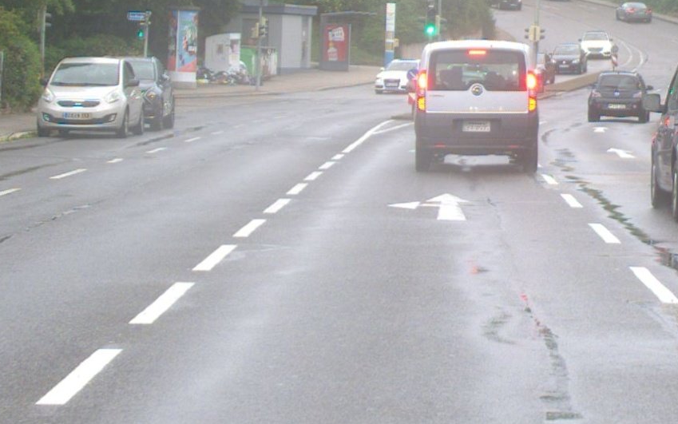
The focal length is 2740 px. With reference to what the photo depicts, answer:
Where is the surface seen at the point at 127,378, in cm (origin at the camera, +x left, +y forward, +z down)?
(101, 1318, 79)

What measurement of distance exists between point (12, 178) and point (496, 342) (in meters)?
19.7

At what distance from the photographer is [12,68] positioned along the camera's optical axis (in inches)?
2483

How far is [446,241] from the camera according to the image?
74.8 ft

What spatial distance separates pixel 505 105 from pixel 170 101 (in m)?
20.6

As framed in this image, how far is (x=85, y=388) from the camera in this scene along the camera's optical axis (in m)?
12.7

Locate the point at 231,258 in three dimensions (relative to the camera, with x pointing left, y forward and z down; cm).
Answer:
(80, 2041, 34)

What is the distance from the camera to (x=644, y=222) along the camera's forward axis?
26.1 m

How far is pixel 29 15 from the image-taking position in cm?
6315

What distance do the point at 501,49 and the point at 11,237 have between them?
51.5ft

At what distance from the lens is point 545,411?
12117 mm

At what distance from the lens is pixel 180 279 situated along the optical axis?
18.7 meters

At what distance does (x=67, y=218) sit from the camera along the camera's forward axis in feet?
85.3

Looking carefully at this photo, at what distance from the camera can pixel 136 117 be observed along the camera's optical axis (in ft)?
178

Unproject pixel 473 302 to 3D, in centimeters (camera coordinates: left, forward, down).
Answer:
(-84, 1703, 56)
